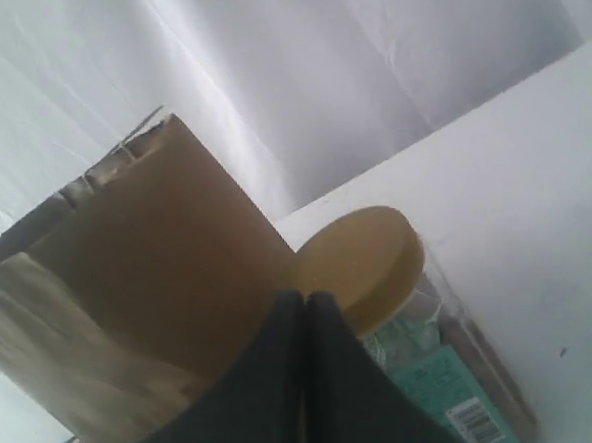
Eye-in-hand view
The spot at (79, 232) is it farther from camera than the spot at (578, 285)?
no

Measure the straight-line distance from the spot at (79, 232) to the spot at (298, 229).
Roughly 49.9 centimetres.

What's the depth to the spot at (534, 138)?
I'd estimate 55.7 centimetres.

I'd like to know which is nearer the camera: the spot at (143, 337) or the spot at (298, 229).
The nearer one is the spot at (143, 337).

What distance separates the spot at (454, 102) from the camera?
74.3 centimetres, roughly.

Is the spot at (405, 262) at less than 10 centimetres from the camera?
no

